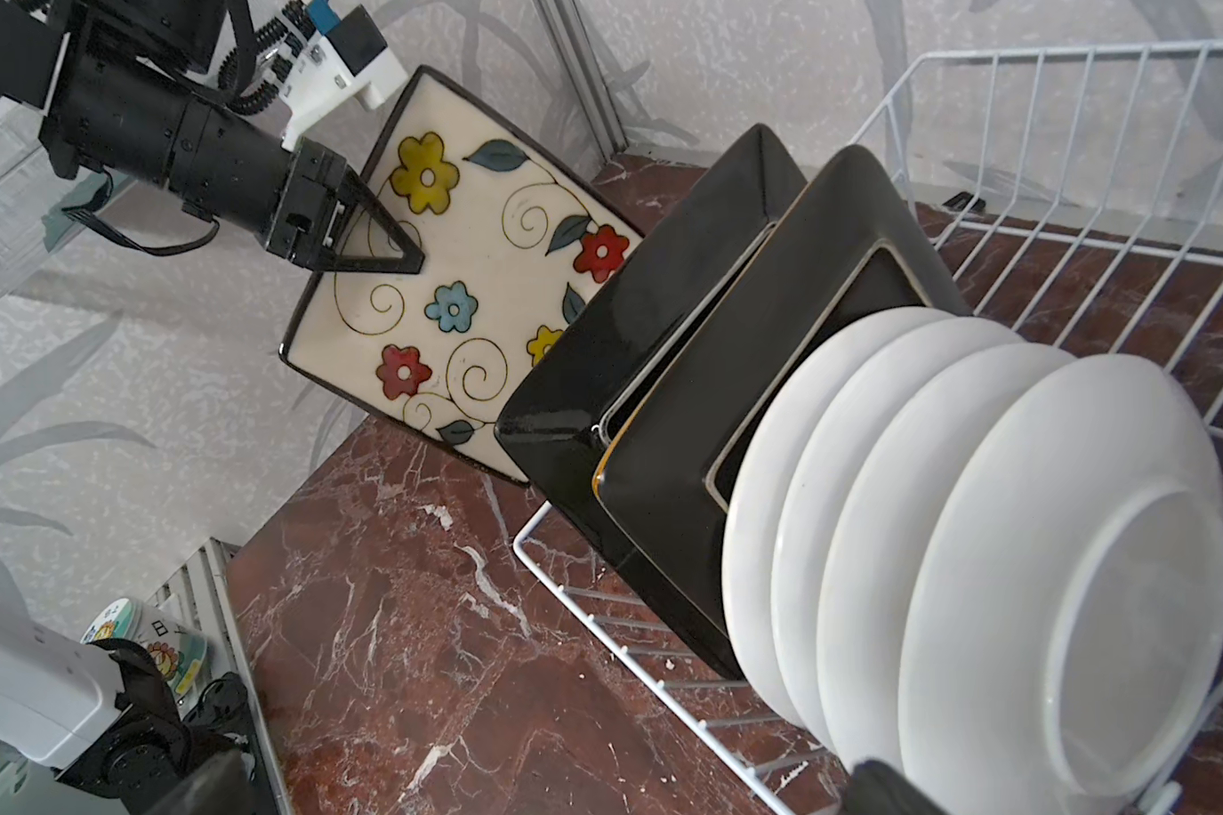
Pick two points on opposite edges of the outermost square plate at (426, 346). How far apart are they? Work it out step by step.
True size ~ 21.2 cm
Edge pixels: (398, 420), (533, 142)
Size in the image = sqrt((533 - 398)**2 + (420 - 142)**2) = 309 px
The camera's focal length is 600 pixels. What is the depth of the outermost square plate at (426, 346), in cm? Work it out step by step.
Distance = focal length * true size / size in the image = 600 * 21.2 / 309 = 41.2 cm
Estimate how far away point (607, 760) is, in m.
0.393
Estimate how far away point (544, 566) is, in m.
0.500
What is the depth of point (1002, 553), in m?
0.203
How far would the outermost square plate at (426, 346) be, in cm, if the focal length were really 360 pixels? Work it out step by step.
Distance = focal length * true size / size in the image = 360 * 21.2 / 309 = 24.7 cm
